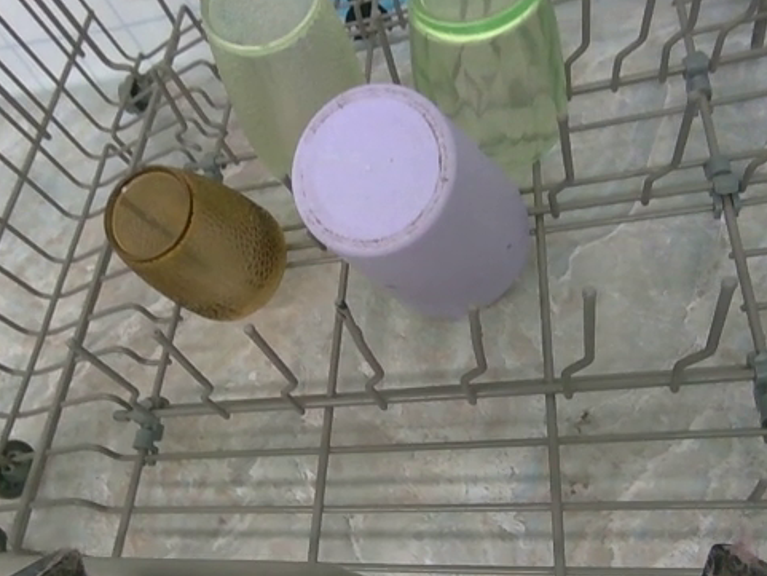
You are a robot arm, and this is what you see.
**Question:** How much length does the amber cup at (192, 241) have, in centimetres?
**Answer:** The real-world length of the amber cup at (192, 241) comes to approximately 9.7 cm.

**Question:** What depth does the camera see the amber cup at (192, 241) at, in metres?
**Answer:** From the lens, the amber cup at (192, 241) is about 0.295 m away.

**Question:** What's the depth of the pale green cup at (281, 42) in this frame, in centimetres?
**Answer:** Looking through the camera, the pale green cup at (281, 42) is about 27.8 cm away.

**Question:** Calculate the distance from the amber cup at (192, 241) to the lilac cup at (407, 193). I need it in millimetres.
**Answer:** The amber cup at (192, 241) and the lilac cup at (407, 193) sit about 130 mm from each other.

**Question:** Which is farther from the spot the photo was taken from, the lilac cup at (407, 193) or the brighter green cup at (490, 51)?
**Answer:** Seen from the camera, of the lilac cup at (407, 193) and the brighter green cup at (490, 51) the further one is the brighter green cup.

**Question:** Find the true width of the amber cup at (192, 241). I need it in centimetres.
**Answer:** In reality, the amber cup at (192, 241) is 6.4 cm wide.

